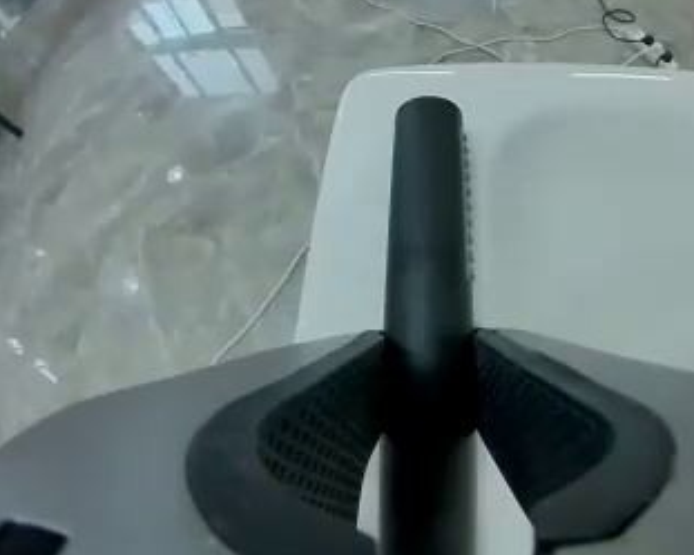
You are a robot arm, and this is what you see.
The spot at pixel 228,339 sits 0.80 m from the camera.
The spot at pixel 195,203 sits 0.92 m from the camera.
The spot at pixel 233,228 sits 0.86 m from the camera.
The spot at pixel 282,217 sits 0.82 m from the camera.
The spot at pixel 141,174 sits 1.02 m from the camera.
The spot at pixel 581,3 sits 0.71 m from the camera.
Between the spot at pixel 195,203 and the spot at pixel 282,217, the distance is 0.28 m.
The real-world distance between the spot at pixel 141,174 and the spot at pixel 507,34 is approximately 1.25 m.
